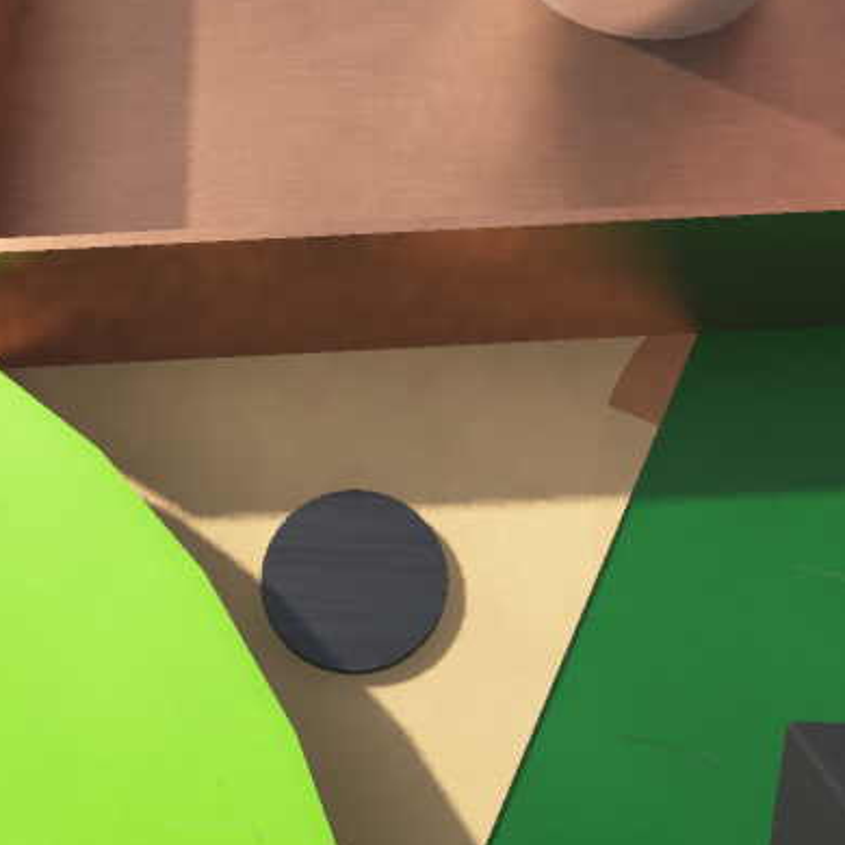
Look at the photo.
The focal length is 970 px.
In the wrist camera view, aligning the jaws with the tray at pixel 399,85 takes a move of 8mm to the right and 66mm up.
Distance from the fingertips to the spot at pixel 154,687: 34mm.
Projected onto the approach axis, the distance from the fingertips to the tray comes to 105mm.
